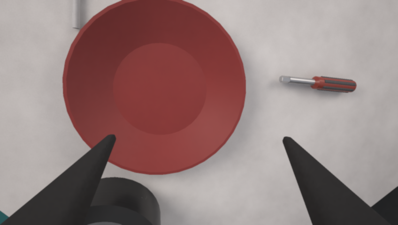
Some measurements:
1. Looking at the image, is the screwdriver situated on the gripper's left or right?
A. right B. left
A
2. Would moving the gripper 6 centimetres in its pointing direction leave it still before the screwdriver?
A. No B. Yes
B
